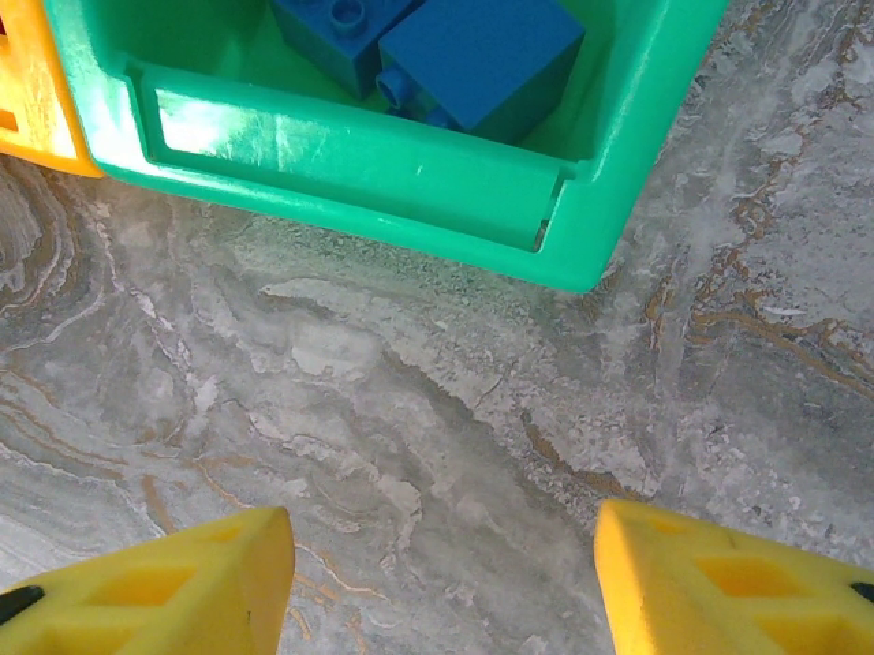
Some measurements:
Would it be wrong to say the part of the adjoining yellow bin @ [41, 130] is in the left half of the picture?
No
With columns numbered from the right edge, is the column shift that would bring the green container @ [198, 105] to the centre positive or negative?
Negative
